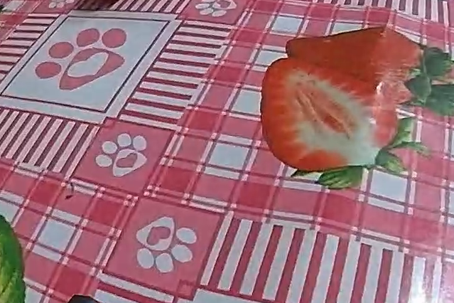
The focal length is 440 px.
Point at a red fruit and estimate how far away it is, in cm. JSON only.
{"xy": [325, 119], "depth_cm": 15.4}
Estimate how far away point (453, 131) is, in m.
0.151
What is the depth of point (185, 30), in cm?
18.7
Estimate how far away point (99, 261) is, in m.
0.122
